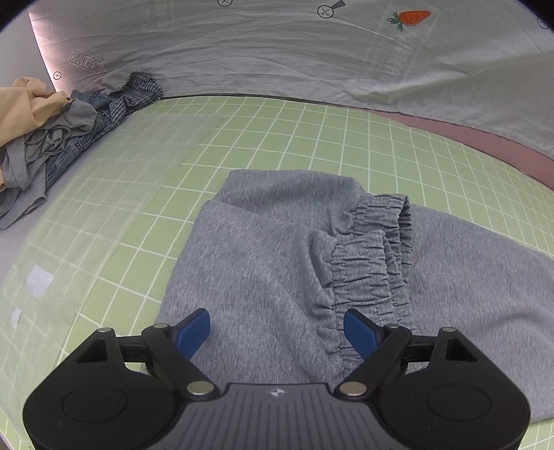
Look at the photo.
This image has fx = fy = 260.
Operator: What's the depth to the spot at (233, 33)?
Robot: 35.2 cm
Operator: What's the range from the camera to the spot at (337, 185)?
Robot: 24.2 cm
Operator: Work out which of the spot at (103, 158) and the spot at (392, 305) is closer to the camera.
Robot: The spot at (392, 305)
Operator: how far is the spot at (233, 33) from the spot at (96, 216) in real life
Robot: 40.2 cm
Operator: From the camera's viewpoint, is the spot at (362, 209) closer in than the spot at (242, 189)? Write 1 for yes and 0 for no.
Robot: 1
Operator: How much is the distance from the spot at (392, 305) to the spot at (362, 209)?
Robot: 8.6 cm
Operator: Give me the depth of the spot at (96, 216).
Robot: 27.8 cm
